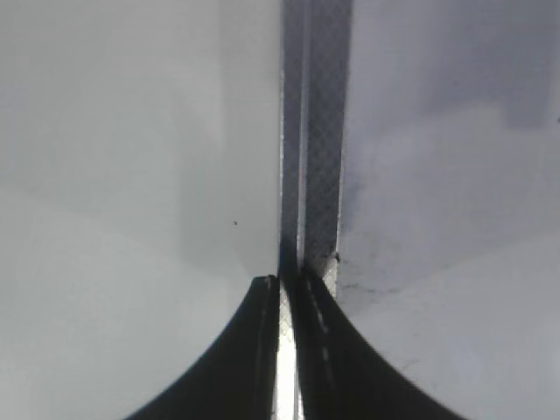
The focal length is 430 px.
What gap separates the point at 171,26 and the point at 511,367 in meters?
0.157

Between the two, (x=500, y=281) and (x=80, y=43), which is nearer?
(x=80, y=43)

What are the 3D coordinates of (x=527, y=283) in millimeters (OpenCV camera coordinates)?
(80, 28, 140)

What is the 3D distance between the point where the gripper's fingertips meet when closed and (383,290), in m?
0.037

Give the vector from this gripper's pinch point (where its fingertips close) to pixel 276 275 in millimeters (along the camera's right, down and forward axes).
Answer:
(-4, -9, 22)

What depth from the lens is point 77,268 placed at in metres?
0.140

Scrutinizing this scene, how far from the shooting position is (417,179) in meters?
0.128

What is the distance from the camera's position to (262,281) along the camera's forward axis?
0.369 feet

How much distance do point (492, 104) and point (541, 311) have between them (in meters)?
0.073

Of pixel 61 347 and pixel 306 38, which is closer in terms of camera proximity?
pixel 306 38

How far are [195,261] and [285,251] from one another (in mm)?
30

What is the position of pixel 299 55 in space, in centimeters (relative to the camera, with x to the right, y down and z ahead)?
(0.5, -3.8, 11.7)

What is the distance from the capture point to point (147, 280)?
0.464 ft

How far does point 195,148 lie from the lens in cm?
12.8

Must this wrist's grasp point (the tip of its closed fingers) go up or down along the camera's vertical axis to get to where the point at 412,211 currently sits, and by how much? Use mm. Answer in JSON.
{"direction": "up", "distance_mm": 31}

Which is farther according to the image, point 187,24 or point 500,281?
point 500,281

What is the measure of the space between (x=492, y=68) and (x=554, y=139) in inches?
1.12

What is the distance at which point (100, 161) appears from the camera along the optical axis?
0.128m

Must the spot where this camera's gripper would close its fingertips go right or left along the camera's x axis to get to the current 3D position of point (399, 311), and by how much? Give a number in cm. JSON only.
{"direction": "right", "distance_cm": 3.7}

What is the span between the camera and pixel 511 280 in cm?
14.0

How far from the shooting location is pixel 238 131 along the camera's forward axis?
0.127 meters

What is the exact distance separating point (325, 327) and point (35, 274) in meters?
0.102

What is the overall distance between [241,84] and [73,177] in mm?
58

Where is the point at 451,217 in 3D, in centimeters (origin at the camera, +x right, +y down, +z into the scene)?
(5.2, 0.7, 13.2)

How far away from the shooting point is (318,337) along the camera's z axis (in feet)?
0.280
